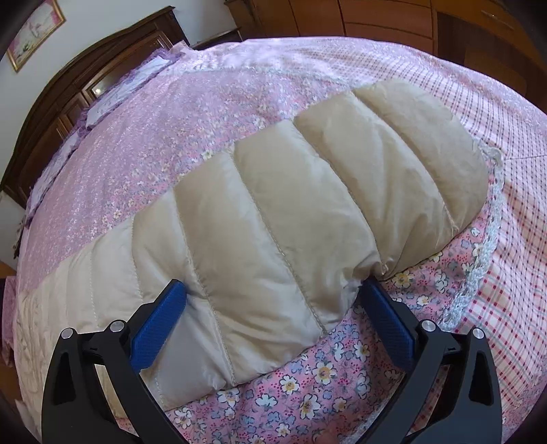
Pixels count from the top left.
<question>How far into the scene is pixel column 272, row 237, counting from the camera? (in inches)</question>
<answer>3.6 inches.</answer>
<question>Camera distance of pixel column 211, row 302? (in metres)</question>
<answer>0.091 metres.</answer>
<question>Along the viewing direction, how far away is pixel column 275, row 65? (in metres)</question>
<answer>0.246 metres.</answer>
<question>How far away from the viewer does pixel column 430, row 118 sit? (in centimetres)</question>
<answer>9.3 centimetres.</answer>
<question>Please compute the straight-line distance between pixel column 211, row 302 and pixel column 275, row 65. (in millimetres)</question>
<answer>310 millimetres.</answer>
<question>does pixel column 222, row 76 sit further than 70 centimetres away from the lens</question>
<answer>No.</answer>
